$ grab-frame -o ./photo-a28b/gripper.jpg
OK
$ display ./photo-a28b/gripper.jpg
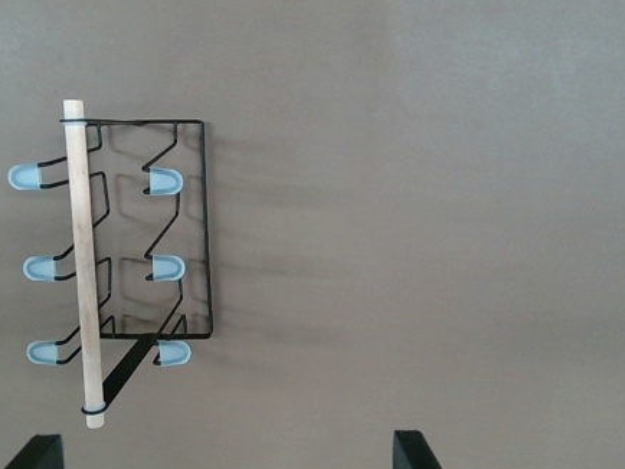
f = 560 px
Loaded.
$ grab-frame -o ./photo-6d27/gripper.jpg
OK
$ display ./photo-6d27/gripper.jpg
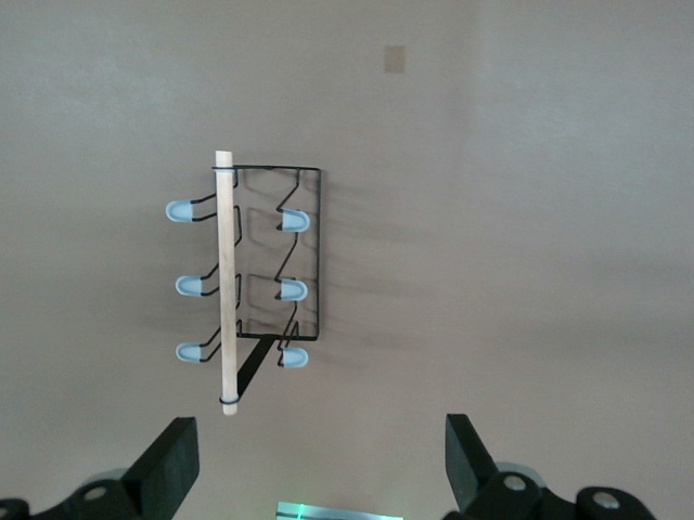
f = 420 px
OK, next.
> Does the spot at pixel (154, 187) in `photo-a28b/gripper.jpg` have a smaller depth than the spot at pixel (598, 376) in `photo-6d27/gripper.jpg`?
yes
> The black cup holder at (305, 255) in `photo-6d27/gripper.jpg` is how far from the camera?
0.548m
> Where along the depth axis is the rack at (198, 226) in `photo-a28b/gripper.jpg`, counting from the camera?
0.568m
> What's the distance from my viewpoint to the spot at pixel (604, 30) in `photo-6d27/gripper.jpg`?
0.472m
